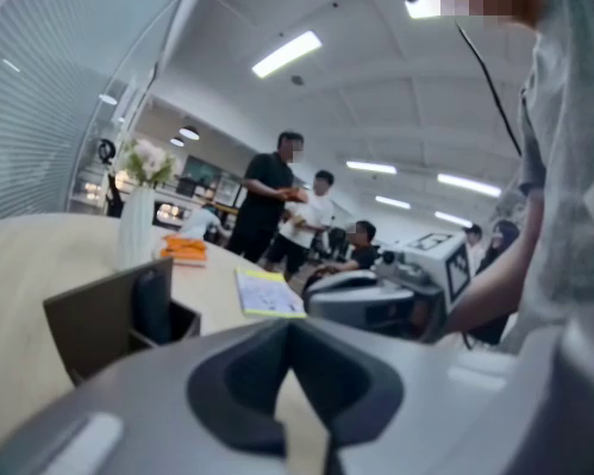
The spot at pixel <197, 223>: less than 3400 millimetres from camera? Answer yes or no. Yes.
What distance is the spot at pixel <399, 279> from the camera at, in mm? 182 millimetres.
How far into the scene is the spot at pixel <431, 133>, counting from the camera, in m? 2.77 metres.
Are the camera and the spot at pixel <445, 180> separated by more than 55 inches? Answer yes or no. Yes.
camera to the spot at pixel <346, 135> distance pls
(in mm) 3973 millimetres.
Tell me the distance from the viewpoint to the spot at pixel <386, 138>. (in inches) 141 inches.
